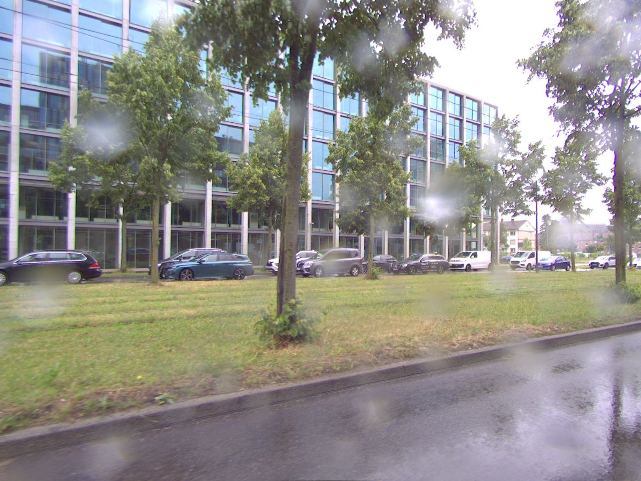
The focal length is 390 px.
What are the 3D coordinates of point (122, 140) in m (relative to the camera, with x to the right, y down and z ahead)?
(-6.73, -3.26, 13.65)

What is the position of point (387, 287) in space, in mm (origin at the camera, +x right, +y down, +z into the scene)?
(2352, 1587, 13772)

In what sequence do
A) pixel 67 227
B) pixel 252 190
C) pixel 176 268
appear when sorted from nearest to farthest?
pixel 176 268 < pixel 252 190 < pixel 67 227

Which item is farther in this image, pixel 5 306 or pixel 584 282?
pixel 584 282

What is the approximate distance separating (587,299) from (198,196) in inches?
1386

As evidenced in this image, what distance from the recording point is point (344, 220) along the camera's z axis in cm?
3659

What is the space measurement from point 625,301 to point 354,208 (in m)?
25.7

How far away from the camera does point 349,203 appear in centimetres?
3707

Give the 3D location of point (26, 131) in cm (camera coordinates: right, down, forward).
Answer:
(-2333, -831, 3208)

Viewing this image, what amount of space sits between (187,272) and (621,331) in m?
17.5

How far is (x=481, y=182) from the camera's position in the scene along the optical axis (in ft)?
84.0

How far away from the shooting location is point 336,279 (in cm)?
1841

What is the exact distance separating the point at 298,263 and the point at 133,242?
120 ft

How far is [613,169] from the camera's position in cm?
1070

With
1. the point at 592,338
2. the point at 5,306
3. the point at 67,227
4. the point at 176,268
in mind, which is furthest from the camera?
the point at 67,227

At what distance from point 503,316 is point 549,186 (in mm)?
27683

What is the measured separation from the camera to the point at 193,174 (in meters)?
16.0

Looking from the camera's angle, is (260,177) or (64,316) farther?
(260,177)

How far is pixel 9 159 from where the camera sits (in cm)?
3139

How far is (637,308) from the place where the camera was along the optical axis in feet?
28.7

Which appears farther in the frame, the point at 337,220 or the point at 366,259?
the point at 337,220

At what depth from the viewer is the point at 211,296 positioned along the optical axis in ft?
36.2

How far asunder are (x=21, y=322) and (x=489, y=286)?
1412 cm
